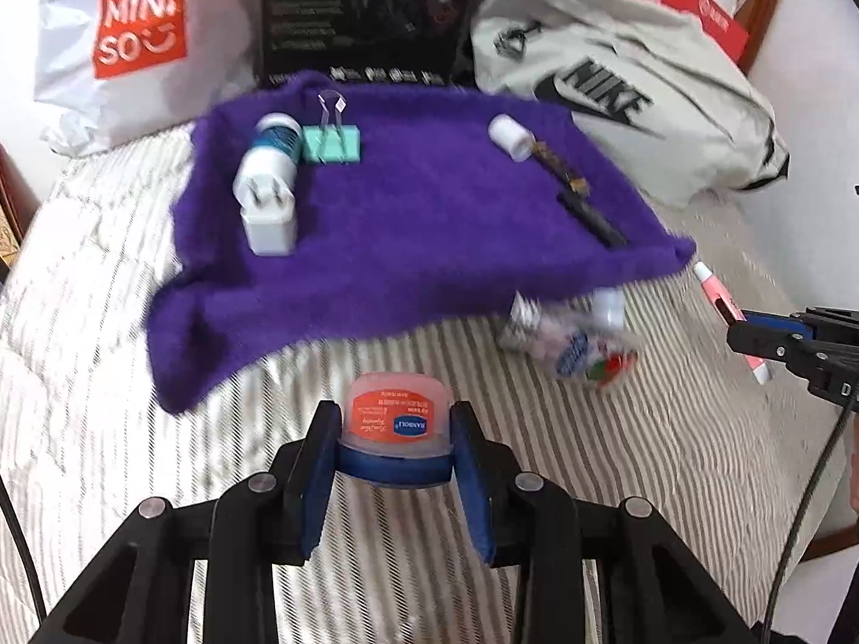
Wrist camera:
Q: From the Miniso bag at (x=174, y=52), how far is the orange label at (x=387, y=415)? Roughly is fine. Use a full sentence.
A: Measured in 3D, the distance from the Miniso bag at (x=174, y=52) to the orange label at (x=387, y=415) is 318 millimeters.
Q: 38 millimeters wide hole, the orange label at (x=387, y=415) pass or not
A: yes
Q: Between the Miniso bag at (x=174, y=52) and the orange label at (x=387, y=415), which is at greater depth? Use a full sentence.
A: As for the Miniso bag at (x=174, y=52) and the orange label at (x=387, y=415), the farther away is the Miniso bag.
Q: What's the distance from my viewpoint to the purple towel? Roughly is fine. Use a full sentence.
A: The purple towel appears at a camera distance of 238 millimeters.
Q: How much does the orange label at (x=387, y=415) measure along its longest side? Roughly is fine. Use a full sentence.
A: Measured along its longest side, the orange label at (x=387, y=415) is about 25 millimeters.
